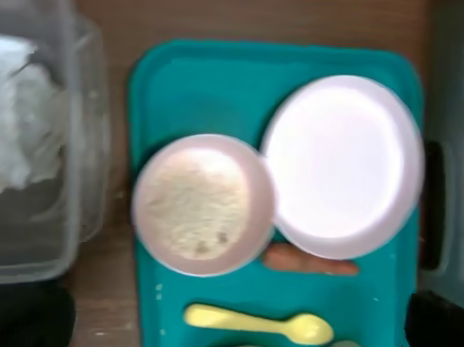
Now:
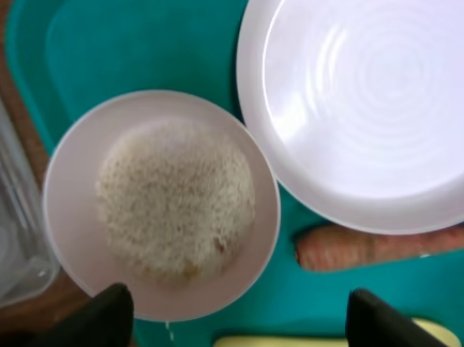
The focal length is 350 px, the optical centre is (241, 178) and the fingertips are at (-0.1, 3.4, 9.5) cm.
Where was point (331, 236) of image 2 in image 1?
[286, 248]
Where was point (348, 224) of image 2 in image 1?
[297, 244]
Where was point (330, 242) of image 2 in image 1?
[285, 252]
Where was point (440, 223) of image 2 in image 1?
[340, 256]
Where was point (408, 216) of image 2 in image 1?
[326, 248]
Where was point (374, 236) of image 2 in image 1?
[307, 254]
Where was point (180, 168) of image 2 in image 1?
[211, 183]
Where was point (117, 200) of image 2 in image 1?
[163, 191]
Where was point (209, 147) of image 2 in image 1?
[231, 177]
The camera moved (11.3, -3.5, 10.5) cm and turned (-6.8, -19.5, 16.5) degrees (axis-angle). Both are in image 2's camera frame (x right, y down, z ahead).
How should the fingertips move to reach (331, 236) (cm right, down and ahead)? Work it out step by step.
Same point in image 1: (286, 248)
Lens distortion: small
Without the rotation = (286, 248) rotated by (6.8, 19.5, -16.5) degrees = (429, 176)
Parallax in x = 429 - 331 = 98 px
Pixels from centre = 429 - 241 = 188 px
Depth = (focal length · move right - pixels from centre · move ahead) / parallax = (350 · 11.3 - 188 · 10.5) / 98 = (3955 - 1974) / 98 = 1981 / 98 = 20.2 cm
Right of the camera = (x - centre x) · depth / focal length = (331 - 241) · 20.2 / 350 = 5.2 cm
Down from the camera = (y - centre y) · depth / focal length = (236 - 178) · 20.2 / 350 = 3.3 cm
From the fingertips = (right, down, depth) - fingertips = (5.2, 3.3, 20.2) - (-0.1, 3.4, 9.5) = (5.3, -0.1, 10.7) cm
Between the fingers? no
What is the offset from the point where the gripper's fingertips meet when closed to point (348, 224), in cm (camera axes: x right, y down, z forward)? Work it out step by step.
Same point in image 1: (297, 244)
Lens distortion: small
Without the rotation = (297, 244) rotated by (6.8, 19.5, -16.5) degrees = (442, 168)
Parallax in x = 442 - 348 = 94 px
Pixels from centre = 442 - 241 = 201 px
Depth = (focal length · move right - pixels from centre · move ahead) / parallax = (350 · 11.3 - 201 · 10.5) / 94 = (3955 - 2110.5) / 94 = 1844.5 / 94 = 19.6 cm
Right of the camera = (x - centre x) · depth / focal length = (348 - 241) · 19.6 / 350 = 6.0 cm
Down from the camera = (y - centre y) · depth / focal length = (224 - 178) · 19.6 / 350 = 2.6 cm
From the fingertips = (right, down, depth) - fingertips = (6.0, 2.6, 19.6) - (-0.1, 3.4, 9.5) = (6.1, -0.8, 10.1) cm
Between the fingers? no
